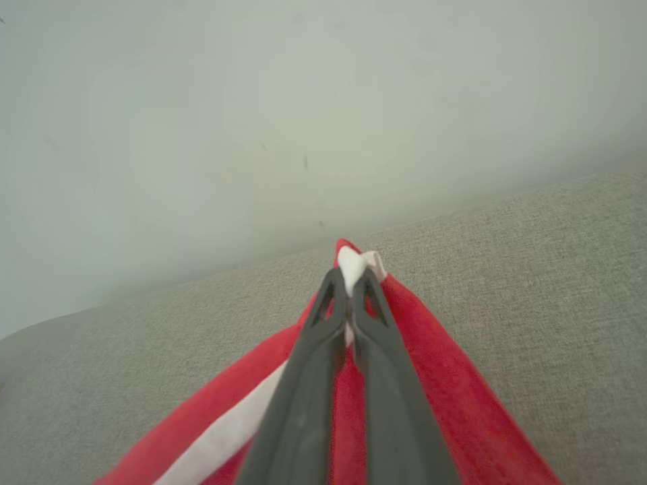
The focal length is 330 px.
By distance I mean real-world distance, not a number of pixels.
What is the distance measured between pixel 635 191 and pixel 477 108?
15.4 cm

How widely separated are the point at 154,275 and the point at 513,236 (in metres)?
0.525

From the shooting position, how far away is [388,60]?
283mm

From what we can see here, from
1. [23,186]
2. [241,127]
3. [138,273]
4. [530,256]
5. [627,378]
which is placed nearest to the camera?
[627,378]

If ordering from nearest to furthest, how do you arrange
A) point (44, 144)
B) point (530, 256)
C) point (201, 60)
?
point (530, 256) < point (201, 60) < point (44, 144)

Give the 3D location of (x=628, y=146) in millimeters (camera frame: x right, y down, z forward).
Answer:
(309, -98, 298)

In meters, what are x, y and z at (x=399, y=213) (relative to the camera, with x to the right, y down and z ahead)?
(0.094, -0.035, 0.402)

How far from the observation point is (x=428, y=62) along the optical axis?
278 millimetres

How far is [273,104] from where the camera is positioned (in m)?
0.327

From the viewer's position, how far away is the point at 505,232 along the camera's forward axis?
0.216 m

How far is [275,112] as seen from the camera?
33.2 centimetres

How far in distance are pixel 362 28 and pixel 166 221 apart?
34.1cm

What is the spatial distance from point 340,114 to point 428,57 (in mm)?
95

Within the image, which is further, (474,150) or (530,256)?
(474,150)

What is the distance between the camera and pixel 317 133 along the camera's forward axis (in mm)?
341

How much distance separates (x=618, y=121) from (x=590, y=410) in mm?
302

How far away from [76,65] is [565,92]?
0.456 meters

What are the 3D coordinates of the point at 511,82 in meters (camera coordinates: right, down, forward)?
(0.168, -0.144, 0.278)

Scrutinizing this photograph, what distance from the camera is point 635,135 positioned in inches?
11.38

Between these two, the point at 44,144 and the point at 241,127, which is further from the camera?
the point at 44,144

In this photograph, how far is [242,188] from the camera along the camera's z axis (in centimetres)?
40.6

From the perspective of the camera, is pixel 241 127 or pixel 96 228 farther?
pixel 96 228

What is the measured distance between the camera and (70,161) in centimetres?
41.0
